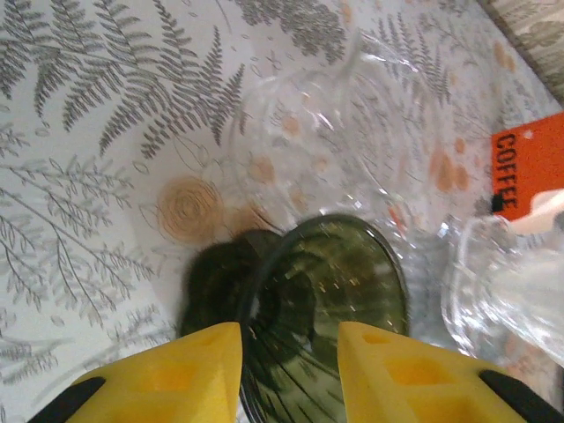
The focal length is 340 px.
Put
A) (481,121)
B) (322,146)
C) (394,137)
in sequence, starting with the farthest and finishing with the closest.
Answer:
(481,121) > (394,137) > (322,146)

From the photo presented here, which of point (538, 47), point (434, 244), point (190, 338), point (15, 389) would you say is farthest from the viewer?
point (538, 47)

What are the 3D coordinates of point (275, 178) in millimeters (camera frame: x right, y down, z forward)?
(-7, -23, 240)

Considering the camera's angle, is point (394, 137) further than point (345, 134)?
Yes

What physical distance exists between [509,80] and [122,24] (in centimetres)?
55.5

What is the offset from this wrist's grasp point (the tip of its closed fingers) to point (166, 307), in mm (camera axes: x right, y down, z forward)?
(-67, 18, 95)

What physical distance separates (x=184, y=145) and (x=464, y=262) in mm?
175

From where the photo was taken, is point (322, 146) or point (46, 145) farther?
point (322, 146)

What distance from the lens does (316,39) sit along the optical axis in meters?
0.28

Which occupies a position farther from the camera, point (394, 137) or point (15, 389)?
point (394, 137)

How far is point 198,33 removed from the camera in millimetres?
213

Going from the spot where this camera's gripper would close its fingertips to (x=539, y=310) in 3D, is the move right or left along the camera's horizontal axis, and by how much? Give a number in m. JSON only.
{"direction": "right", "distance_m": 0.119}

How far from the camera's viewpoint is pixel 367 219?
0.969ft

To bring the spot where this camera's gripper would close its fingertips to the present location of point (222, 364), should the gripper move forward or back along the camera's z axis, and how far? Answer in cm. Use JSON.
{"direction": "back", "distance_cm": 2.3}

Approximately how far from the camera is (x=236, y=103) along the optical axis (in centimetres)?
22.5

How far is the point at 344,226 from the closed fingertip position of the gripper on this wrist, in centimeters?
8.0

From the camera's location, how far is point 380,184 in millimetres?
309

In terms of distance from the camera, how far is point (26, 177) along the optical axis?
156 millimetres

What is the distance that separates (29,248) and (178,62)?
128mm

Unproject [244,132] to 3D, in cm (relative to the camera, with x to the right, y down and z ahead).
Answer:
(-2.7, -5.3, 22.7)

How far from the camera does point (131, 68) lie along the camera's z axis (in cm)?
18.7

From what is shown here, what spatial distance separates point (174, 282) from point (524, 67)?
25.67 inches

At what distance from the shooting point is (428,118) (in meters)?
0.37

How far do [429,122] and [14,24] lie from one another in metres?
0.35

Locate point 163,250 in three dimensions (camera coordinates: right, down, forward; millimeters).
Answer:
(-67, 21, 190)

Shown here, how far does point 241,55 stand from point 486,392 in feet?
0.75

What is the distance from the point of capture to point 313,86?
0.881 ft
